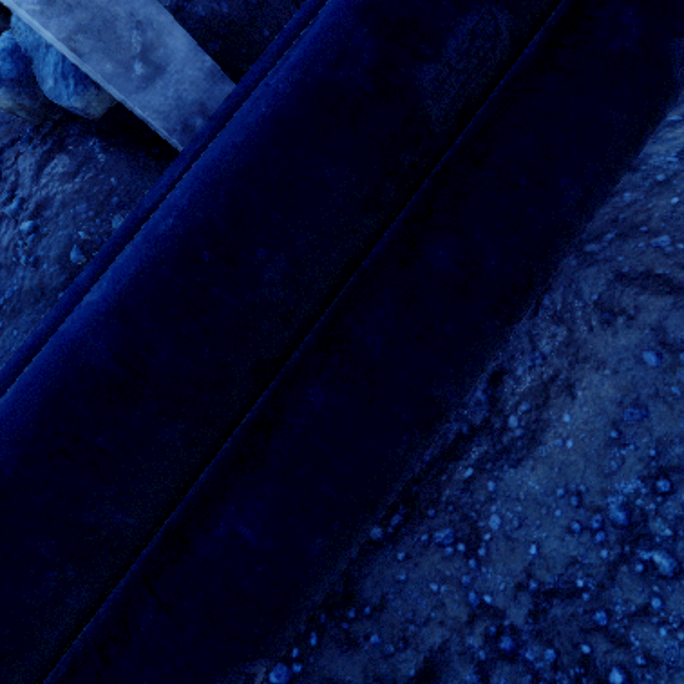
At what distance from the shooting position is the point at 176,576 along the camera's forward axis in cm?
221

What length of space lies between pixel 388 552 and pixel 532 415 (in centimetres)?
100

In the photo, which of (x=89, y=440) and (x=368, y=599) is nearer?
(x=89, y=440)

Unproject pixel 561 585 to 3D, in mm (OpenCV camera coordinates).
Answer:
(978, 1054, 2590)

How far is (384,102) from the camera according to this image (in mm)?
1813

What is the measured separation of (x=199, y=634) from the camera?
2161mm

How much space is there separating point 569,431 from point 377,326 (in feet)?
4.14

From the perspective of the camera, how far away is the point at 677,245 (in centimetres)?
292

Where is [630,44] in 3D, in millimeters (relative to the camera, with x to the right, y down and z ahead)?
(1140, -1174, 2072)

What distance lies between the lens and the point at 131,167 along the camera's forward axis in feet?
16.1

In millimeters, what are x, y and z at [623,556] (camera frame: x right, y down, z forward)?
(1222, 912, 2503)

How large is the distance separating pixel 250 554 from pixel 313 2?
290cm

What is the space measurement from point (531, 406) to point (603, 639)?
1046mm

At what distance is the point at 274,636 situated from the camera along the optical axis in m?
2.24

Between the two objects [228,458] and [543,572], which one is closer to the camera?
[228,458]

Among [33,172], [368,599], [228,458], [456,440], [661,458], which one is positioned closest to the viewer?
[228,458]

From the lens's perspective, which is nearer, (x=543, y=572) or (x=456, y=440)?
(x=543, y=572)

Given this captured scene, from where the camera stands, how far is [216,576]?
216 centimetres

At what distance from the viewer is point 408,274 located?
2.16 m

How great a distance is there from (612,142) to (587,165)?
0.15 metres

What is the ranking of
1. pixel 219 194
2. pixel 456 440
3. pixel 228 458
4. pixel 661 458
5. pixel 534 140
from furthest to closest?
1. pixel 456 440
2. pixel 661 458
3. pixel 228 458
4. pixel 534 140
5. pixel 219 194

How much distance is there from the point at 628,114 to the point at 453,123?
2.46ft

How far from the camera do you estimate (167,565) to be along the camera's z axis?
2.25m
